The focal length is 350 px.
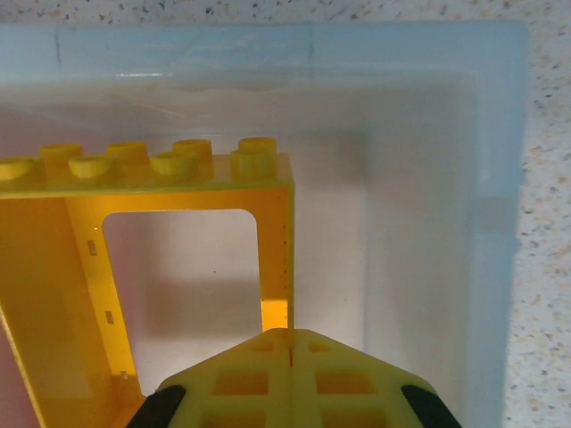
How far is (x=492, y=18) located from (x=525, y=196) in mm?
73

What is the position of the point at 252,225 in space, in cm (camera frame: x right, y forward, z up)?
(-1.4, 14.3, -0.3)

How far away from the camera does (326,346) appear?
0.259ft

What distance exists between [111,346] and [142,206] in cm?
5.2

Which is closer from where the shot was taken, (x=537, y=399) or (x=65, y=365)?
(x=65, y=365)

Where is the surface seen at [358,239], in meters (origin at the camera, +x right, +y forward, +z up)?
(0.030, 0.145, -0.009)

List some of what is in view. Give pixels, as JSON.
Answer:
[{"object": "white bin", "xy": [500, 178]}]

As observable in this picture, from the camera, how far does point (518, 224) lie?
0.479 ft

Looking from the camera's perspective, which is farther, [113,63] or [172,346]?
[172,346]

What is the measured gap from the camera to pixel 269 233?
9.7cm

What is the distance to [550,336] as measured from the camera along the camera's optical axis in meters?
0.152

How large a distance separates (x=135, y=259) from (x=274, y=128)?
0.258ft

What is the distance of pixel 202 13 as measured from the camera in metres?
0.134

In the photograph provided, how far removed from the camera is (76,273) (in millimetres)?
100

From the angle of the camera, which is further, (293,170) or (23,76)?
(293,170)

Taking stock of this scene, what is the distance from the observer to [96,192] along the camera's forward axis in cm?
6.7

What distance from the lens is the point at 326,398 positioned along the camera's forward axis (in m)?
0.059
